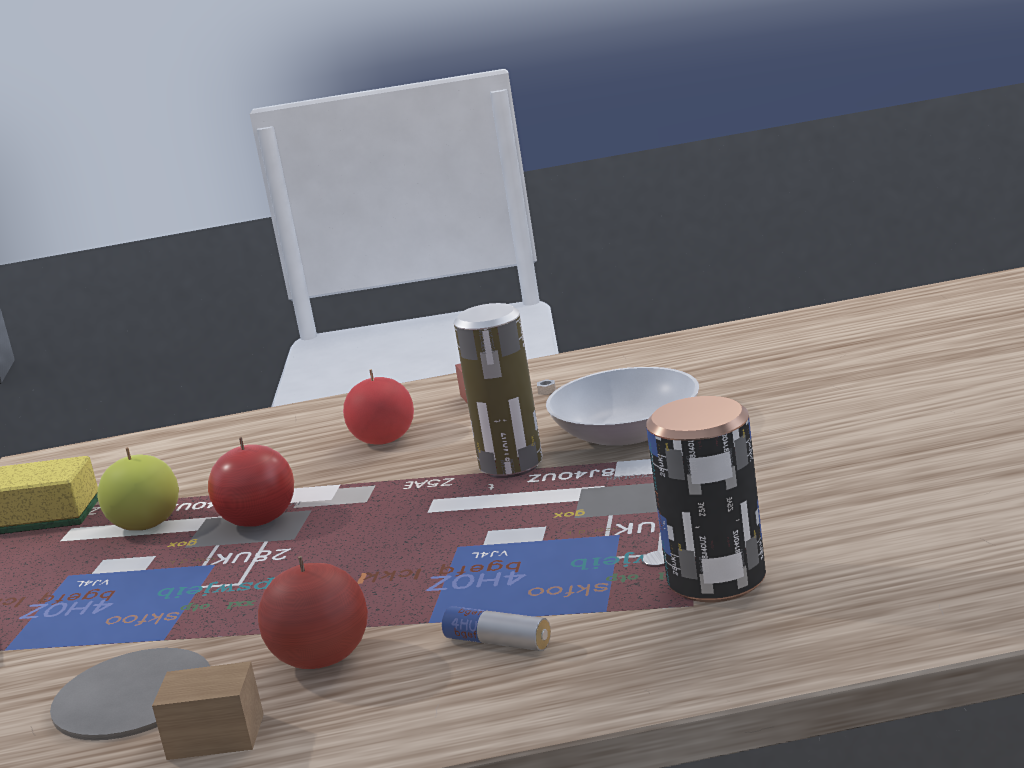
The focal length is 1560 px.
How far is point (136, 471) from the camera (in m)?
1.244
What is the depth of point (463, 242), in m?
2.577
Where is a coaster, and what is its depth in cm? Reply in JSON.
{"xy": [118, 694], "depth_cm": 101.3}
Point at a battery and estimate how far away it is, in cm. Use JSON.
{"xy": [496, 628], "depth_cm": 99.3}
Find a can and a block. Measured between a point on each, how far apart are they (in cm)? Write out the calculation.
Can: pixel (706, 498), depth ≈ 98.4 cm
Block: pixel (208, 710), depth ≈ 92.4 cm
Gap across the image ≈ 32.7 cm
Depth gap = 98.4 − 92.4 = 6.0 cm
Straight-line distance = √(gap across the image² + depth gap²) = √(32.7² + 6.0²) = 33.2 cm
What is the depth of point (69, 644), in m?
1.099
